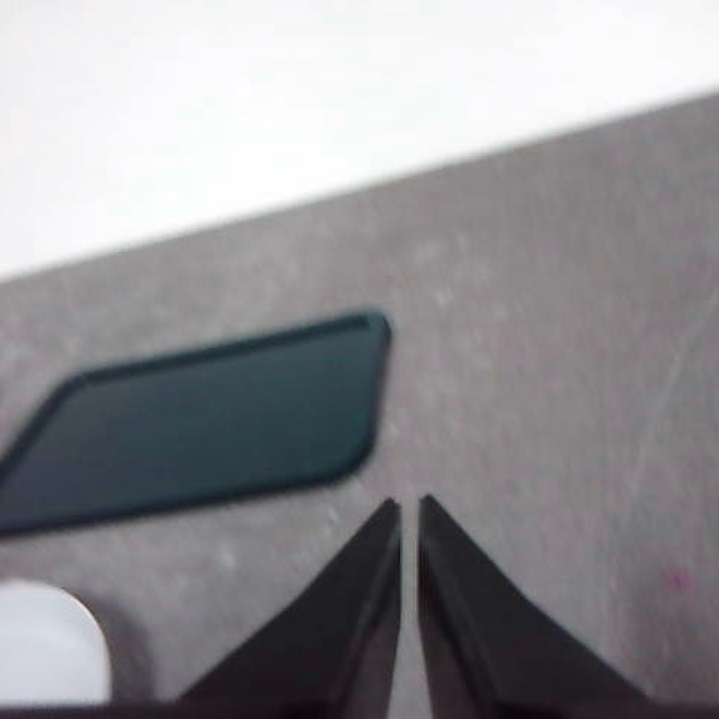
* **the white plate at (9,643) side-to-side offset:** Left 18.8 centimetres
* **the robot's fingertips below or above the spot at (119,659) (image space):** Above
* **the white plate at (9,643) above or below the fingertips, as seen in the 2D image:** Below
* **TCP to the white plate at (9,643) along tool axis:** 14.5 centimetres
